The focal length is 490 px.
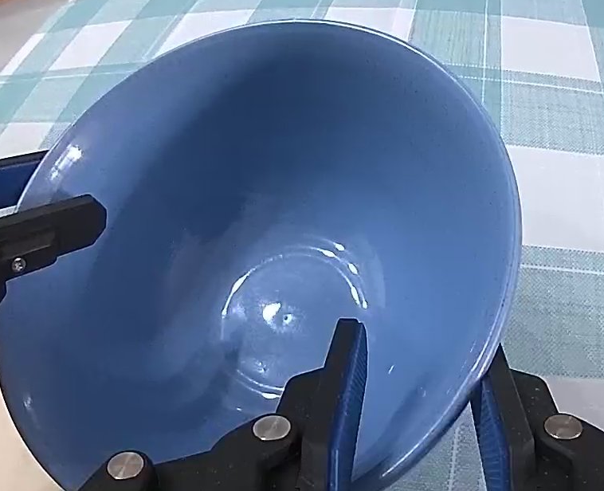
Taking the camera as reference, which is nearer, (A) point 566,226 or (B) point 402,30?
(A) point 566,226

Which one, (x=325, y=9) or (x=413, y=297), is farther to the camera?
(x=325, y=9)

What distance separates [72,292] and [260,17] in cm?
32.9

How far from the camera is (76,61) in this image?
449 mm

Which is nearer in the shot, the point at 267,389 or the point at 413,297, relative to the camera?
the point at 413,297

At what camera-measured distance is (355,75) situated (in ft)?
0.54

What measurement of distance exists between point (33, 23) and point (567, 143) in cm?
206.6

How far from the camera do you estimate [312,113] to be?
18.1cm

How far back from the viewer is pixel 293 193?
0.20m

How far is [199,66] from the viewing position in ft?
0.59

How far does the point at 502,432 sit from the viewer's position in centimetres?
7.3

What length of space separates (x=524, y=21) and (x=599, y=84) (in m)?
0.09

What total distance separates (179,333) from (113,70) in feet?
1.07

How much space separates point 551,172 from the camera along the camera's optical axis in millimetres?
263

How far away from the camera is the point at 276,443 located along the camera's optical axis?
7.6 centimetres

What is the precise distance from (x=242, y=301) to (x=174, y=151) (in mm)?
67

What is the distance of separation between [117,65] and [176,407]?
36.2cm

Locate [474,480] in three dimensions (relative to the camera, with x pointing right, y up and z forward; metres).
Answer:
(0.071, -0.106, 0.191)

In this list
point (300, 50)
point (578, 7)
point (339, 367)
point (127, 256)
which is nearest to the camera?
point (339, 367)

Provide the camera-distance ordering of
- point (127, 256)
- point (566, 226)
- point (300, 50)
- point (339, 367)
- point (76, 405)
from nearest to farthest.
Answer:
point (339, 367) < point (76, 405) < point (300, 50) < point (127, 256) < point (566, 226)

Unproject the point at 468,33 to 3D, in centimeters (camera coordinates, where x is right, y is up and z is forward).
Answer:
(12.7, 16.9, 34.6)

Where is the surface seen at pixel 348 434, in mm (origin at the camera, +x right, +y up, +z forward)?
(7, -34, 84)

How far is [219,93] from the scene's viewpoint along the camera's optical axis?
185mm
